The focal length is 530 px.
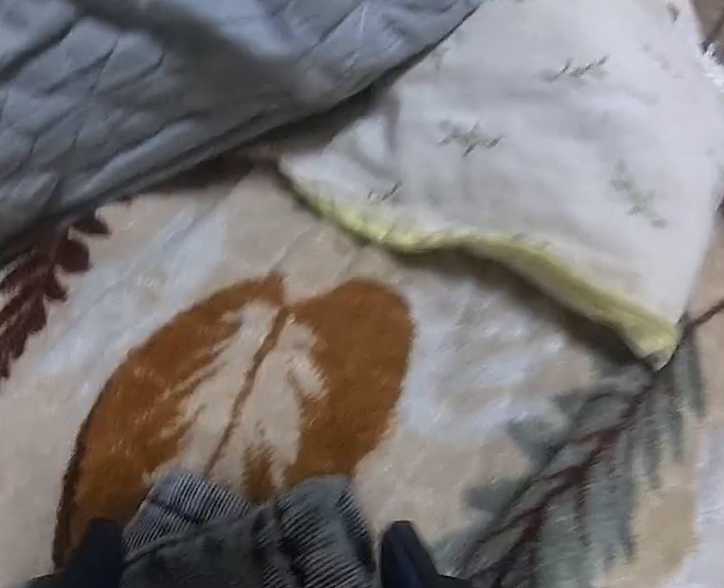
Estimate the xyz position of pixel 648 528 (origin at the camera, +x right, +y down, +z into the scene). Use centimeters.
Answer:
(9.1, 6.4, 13.2)

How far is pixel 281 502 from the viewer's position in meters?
0.111

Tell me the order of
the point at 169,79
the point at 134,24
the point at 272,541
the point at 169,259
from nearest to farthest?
the point at 272,541, the point at 134,24, the point at 169,79, the point at 169,259

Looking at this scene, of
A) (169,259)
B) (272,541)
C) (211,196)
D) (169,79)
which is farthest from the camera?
(211,196)

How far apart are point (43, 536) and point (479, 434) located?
5.91 inches

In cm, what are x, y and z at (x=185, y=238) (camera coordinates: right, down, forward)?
(-7.8, -2.7, 22.8)

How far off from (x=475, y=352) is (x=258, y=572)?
4.23 inches

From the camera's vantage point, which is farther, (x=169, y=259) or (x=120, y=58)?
(x=169, y=259)

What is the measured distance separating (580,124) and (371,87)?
9.7 cm

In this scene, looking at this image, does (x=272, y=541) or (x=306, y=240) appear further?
(x=306, y=240)

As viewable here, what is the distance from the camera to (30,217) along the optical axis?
0.694ft

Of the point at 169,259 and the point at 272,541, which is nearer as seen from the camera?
the point at 272,541

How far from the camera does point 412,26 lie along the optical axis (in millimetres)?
200

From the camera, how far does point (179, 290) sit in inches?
8.20

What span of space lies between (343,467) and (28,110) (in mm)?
183

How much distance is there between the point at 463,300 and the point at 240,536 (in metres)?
0.120

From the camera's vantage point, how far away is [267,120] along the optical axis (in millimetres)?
228

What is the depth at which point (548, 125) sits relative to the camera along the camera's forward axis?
18.2 centimetres

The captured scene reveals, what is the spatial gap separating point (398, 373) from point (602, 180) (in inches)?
3.99

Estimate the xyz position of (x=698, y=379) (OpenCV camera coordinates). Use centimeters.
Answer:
(12.7, 2.4, 16.5)

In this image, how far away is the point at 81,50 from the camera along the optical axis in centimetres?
17.0

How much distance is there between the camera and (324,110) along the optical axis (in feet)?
0.800

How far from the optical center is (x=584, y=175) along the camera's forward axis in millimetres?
174
